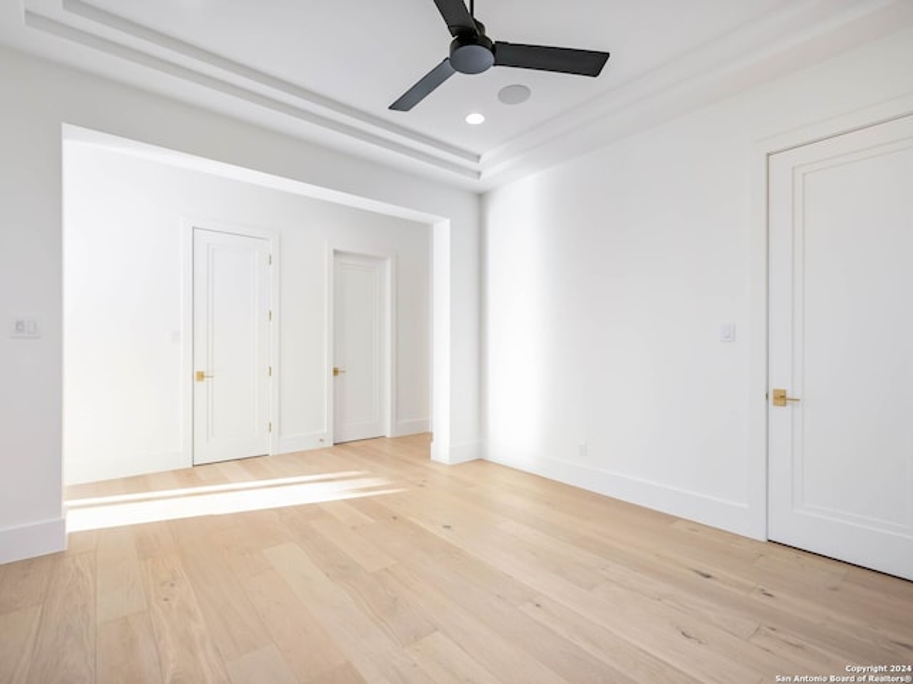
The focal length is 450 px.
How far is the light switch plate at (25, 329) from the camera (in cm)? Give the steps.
Endpoints: (12, 328), (39, 328)
Actual span ≈ 15.2 cm
Apparent span = 39 − 12 = 27 px
Depth = focal length × actual span ÷ apparent span = 450 × 15.2 ÷ 27 = 253.3 cm
